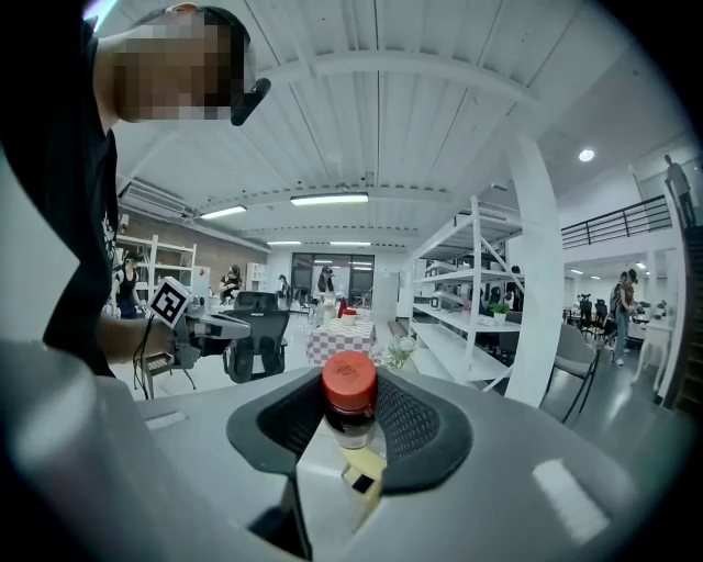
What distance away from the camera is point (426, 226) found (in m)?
3.760

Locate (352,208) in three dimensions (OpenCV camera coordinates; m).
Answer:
(-0.002, -1.579, 3.291)

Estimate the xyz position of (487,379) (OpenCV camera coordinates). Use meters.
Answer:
(1.084, 0.770, 1.007)

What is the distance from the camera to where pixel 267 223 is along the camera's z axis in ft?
13.807

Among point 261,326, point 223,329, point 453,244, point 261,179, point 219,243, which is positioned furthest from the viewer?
point 219,243

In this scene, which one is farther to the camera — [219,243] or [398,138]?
[219,243]

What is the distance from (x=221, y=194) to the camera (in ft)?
8.301

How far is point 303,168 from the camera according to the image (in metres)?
2.060

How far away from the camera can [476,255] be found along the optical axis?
1.038 meters

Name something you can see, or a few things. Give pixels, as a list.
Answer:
- red cap [349,377]

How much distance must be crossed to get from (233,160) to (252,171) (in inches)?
13.43

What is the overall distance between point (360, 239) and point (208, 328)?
15.602 ft

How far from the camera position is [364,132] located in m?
1.410

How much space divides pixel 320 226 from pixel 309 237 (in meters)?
0.611

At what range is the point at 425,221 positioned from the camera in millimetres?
3608

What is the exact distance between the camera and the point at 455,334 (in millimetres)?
2209

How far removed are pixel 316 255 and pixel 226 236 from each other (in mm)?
2883

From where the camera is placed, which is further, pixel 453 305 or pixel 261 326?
pixel 453 305
